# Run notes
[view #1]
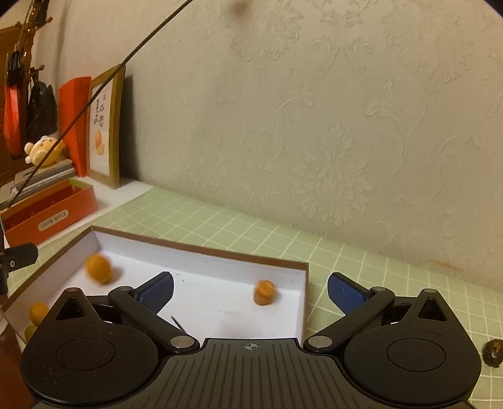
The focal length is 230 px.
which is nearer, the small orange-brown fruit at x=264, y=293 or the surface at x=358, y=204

It looks like the small orange-brown fruit at x=264, y=293 is nearer.

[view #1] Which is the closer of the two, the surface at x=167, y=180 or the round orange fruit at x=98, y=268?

The nearer one is the round orange fruit at x=98, y=268.

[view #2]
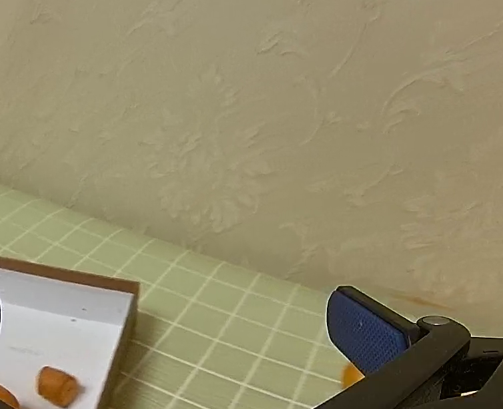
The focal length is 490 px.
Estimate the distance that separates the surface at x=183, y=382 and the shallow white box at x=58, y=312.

Around 11.7 cm, point to point.

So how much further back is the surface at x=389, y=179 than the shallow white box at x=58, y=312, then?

That's about 5.8 cm.

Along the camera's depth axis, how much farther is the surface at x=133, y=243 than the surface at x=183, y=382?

Looks like 14.4 cm.

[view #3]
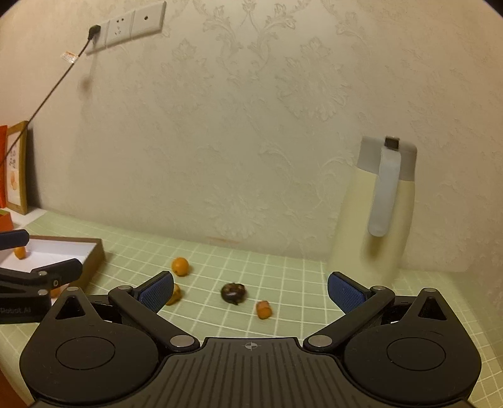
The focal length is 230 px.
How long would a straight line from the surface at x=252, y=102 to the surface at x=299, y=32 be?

Looks like 17.6 cm.

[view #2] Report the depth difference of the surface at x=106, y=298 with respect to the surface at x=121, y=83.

Close to -11.6 cm.

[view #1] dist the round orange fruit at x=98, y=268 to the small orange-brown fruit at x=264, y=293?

Close to 21.0 cm.

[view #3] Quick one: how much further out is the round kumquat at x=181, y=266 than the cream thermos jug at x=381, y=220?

Roughly 13.6 cm.

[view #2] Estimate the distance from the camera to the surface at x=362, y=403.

7.0 cm.

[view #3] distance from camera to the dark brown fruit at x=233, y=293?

The camera is 34.8 cm from the dark brown fruit at x=233, y=293.

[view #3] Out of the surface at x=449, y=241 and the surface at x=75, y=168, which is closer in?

The closer one is the surface at x=449, y=241.

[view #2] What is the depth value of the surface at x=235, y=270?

Around 47.0 cm.

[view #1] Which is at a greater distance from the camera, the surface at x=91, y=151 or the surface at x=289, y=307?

It would be the surface at x=91, y=151.

